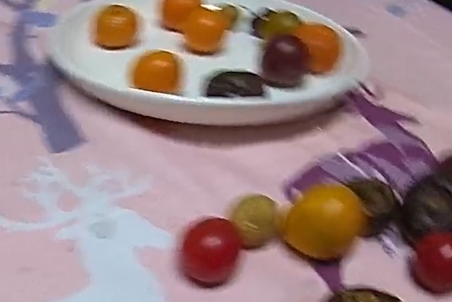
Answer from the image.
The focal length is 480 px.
**Question:** Is the red tomato at (210, 249) too wide to be grasped by fingers that can open only to 5 cm? Reply YES or NO.
**Answer:** NO

**Question:** Given that the large orange fruit at (322, 221) won't move, must the red tomato at (210, 249) go left or right to reach it?
**Answer:** right

